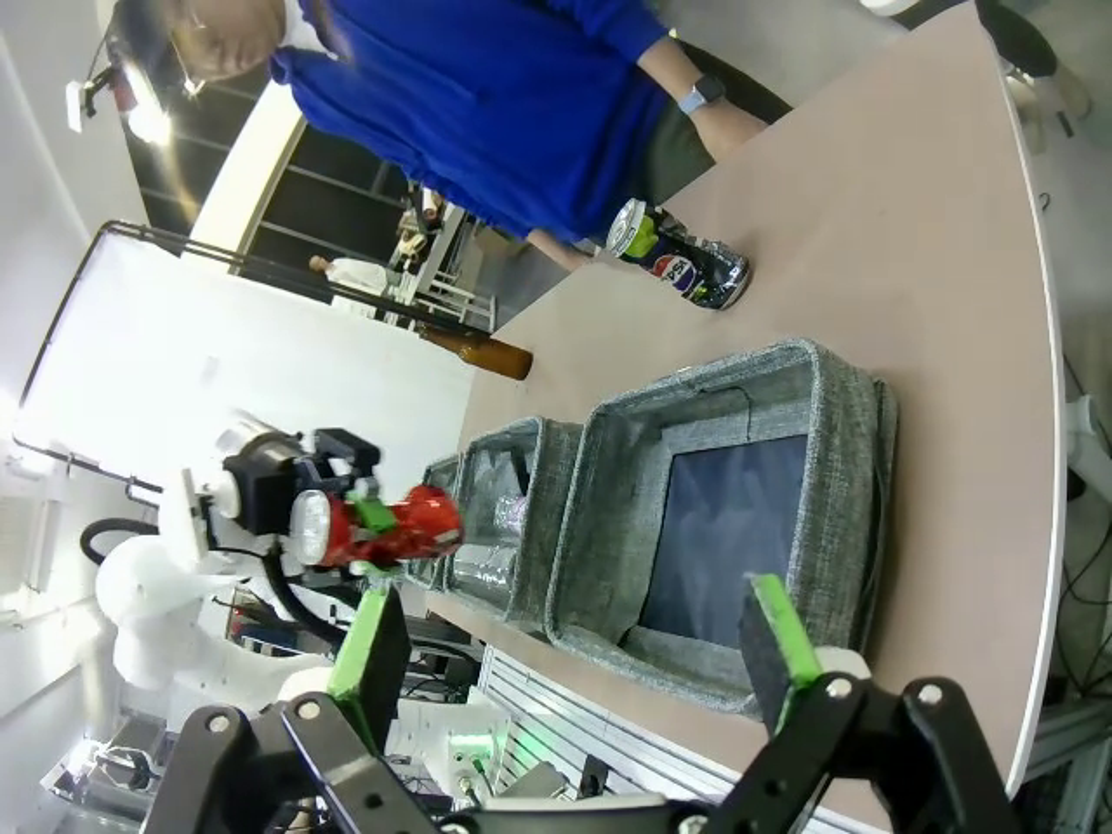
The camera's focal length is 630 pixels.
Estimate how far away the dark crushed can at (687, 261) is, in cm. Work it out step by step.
Actual size ≈ 13.2 cm
Edges: (617, 219), (741, 293)
Apparent size = √((741 - 617)² + (293 - 219)²) = 144 px
Distance from the camera = focal length · actual size / apparent size = 630 · 13.2 / 144 = 57.8 cm
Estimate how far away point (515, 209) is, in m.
0.884
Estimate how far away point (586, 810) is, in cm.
8.1
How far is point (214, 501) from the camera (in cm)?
45.9
